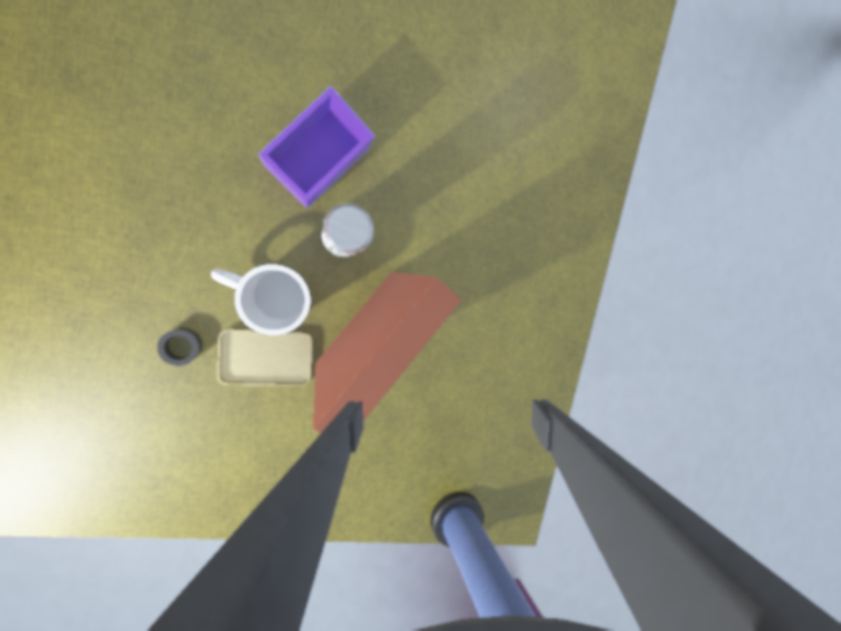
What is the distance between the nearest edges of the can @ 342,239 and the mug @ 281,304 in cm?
5.0cm
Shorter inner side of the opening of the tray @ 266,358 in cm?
7.2cm
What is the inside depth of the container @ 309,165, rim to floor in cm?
4.8cm
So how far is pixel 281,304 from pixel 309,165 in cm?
19.1cm
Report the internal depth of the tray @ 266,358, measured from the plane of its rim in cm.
0.9cm
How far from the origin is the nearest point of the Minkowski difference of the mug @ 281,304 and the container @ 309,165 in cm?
8.4cm
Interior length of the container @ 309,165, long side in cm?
10.7cm
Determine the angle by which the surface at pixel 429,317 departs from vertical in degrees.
90 deg
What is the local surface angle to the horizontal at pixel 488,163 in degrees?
0 deg
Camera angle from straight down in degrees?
17 deg
